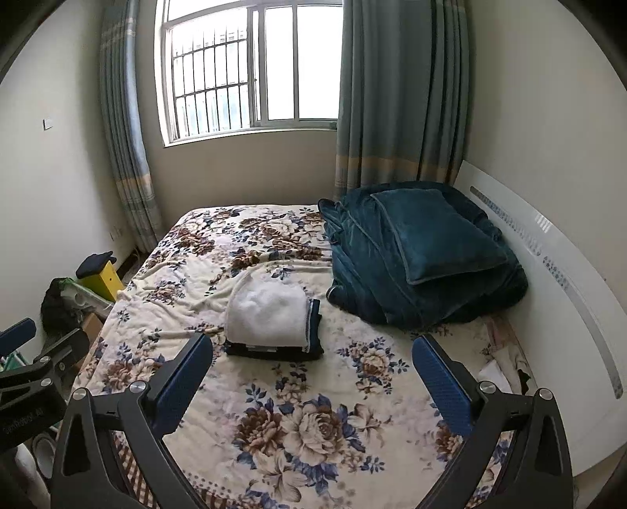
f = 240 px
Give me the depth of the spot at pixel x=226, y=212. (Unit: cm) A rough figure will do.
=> Roughly 142 cm.
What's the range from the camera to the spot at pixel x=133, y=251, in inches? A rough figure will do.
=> I'd estimate 70 in.
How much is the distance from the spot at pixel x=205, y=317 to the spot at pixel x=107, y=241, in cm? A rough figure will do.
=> It's about 151 cm.
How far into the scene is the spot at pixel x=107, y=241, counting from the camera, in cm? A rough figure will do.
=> Its depth is about 147 cm.
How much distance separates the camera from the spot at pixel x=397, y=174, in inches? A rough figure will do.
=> That's 56 in.
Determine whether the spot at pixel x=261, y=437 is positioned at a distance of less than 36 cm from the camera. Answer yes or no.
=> No.
